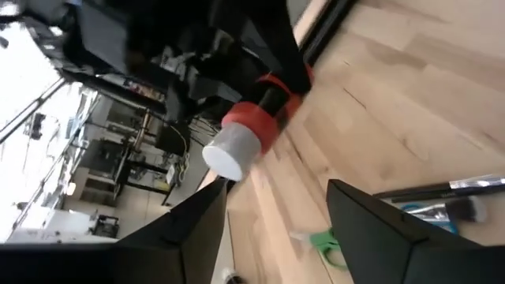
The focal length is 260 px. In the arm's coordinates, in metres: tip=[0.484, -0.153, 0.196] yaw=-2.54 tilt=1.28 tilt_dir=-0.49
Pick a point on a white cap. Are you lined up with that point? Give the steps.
White cap: at (232, 150)
Going straight down, the gripper lands at: (496, 259)
Gap right in the picture ≈ -0.017 m
Gap up in the picture ≈ 0.026 m
Picture right, in the arm's axes = (cos(yaw), sin(yaw)) = (cos(-2.54), sin(-2.54)) = (-0.824, -0.566)
Picture up, in the arm's axes = (-sin(yaw), cos(yaw)) = (0.566, -0.824)
Move = gap right × picture right + gap up × picture up = -0.017 × (-0.824, -0.566) + 0.026 × (0.566, -0.824) = (0.029, -0.012) m
Goal = tip + move = (0.484, -0.153) + (0.029, -0.012) = (0.513, -0.165) m
Length of the move = √(0.029² + (-0.012)²) = 0.031 m
Lined up (within 0.02 m)? 0.031 ≥ 0.02, so no
